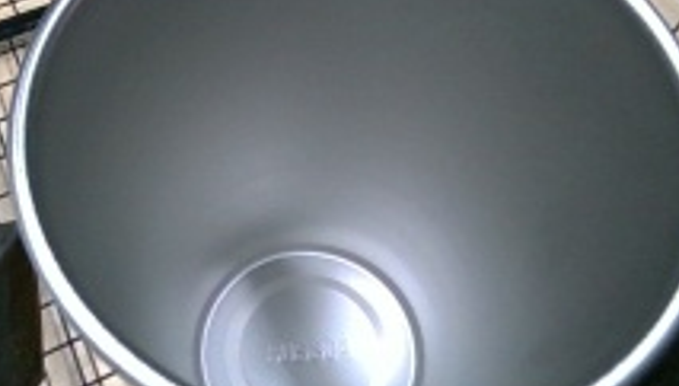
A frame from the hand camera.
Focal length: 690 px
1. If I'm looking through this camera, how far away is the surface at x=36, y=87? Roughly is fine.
Somewhere near 0.08 m.
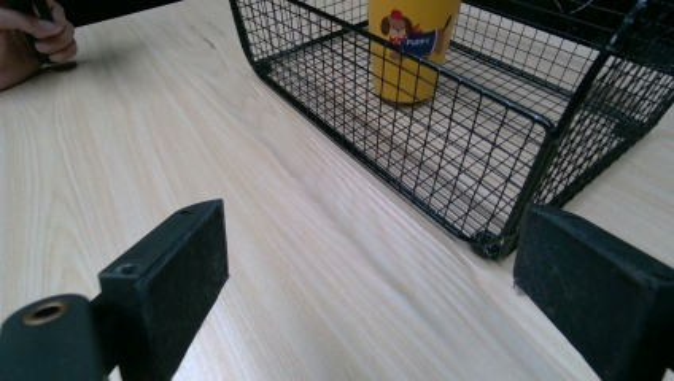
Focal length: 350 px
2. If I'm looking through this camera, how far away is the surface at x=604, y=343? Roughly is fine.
Somewhere near 0.07 m.
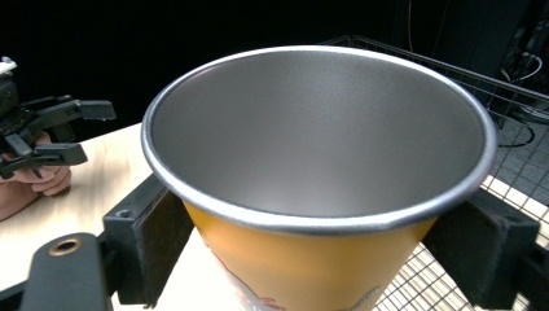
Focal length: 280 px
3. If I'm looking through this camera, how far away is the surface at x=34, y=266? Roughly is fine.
Somewhere near 0.05 m.
